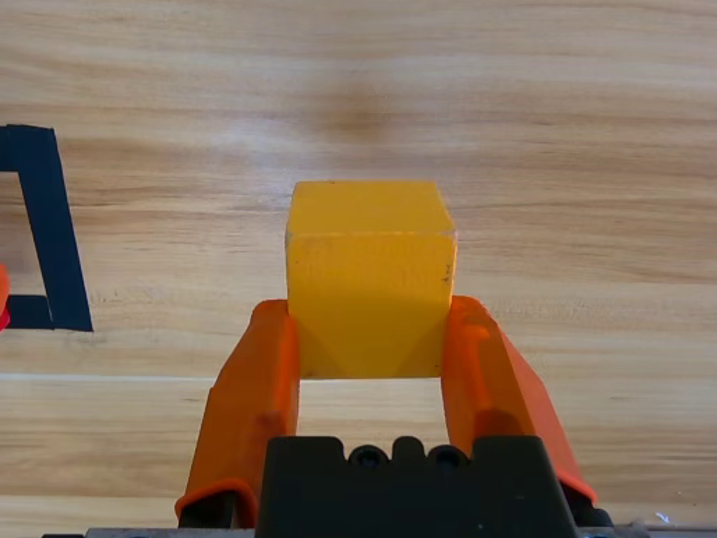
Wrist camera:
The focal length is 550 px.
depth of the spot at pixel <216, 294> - 27 centimeters
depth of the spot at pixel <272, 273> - 26 centimeters
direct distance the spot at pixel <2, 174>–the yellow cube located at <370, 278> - 20 centimeters
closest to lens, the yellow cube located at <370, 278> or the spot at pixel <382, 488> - The spot at pixel <382, 488>
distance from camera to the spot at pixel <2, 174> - 24 centimeters
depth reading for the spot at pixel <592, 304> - 28 centimeters
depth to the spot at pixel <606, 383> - 30 centimeters
